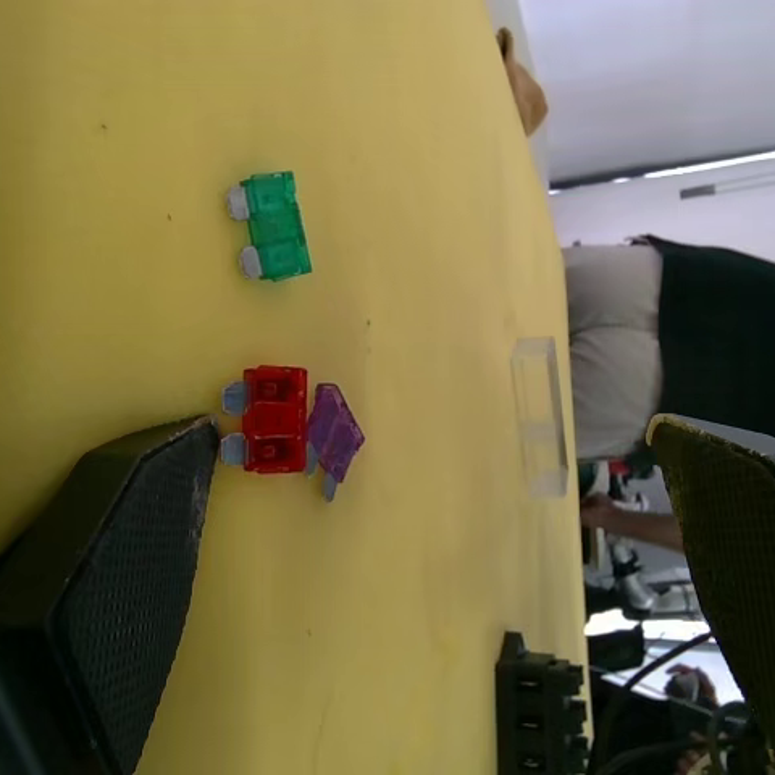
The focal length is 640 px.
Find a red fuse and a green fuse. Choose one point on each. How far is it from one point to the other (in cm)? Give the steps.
Red fuse: at (270, 396), depth ≈ 11.3 cm
Green fuse: at (263, 201), depth ≈ 11.6 cm
Difference in the image plane ≈ 3.6 cm
Depth difference = 11.6 - 11.3 = 0.3 cm
Distance = √(difference in the image plane² + depth difference²) = √(3.6² + 0.3²) = 3.6 cm
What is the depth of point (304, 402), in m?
0.116
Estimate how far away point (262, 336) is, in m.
0.126
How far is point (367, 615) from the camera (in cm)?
15.7
